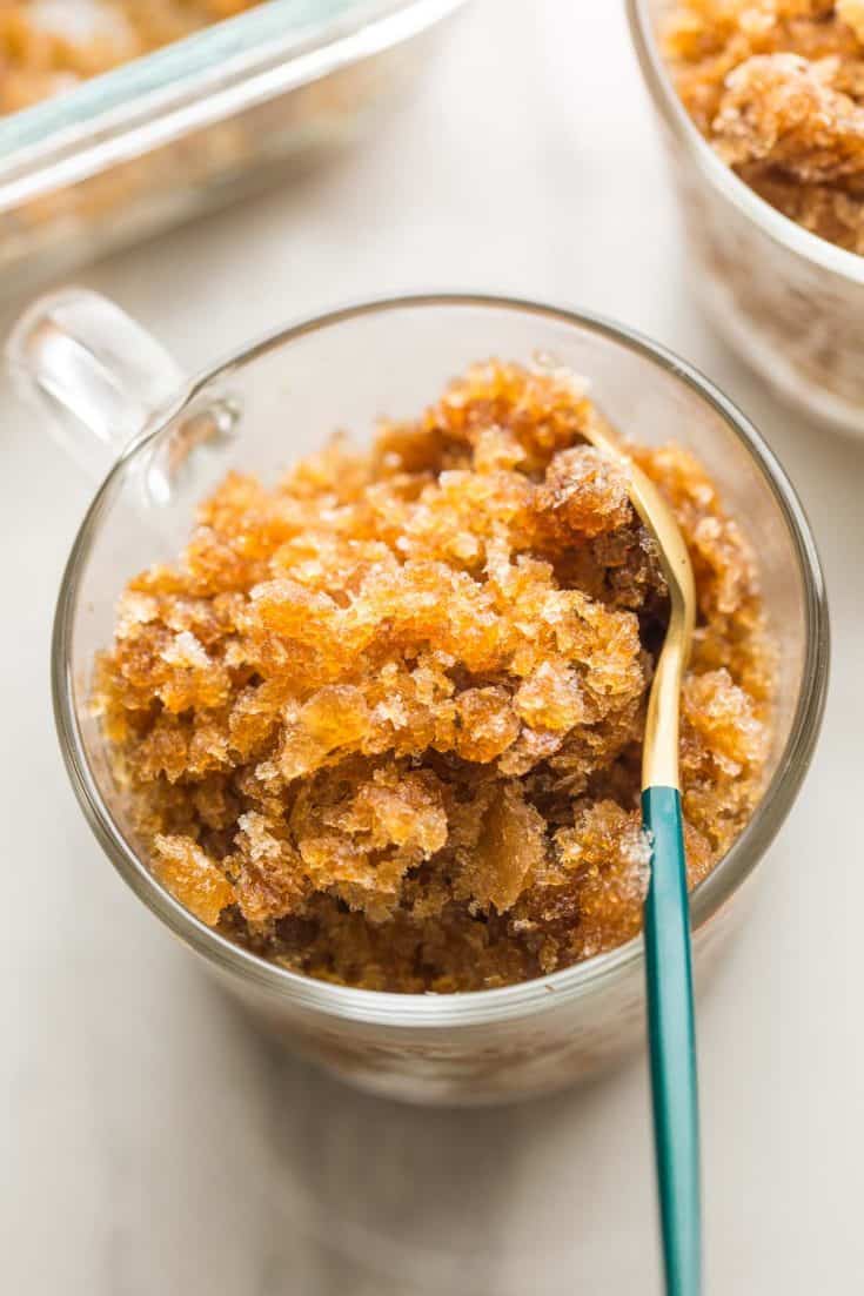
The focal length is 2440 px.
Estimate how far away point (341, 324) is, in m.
0.308
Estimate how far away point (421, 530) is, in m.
0.280
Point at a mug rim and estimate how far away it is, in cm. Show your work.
Pixel: (566, 976)
Endpoints: (120, 872), (815, 545)
Size in the image = sqrt((815 - 120)^2 + (872 - 545)^2) = 768 px
Physical size: about 8.4 cm
Depth = focal length * physical size / size in the image = 2440 * 8.4 / 768 = 26.7 cm
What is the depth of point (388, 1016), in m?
0.261
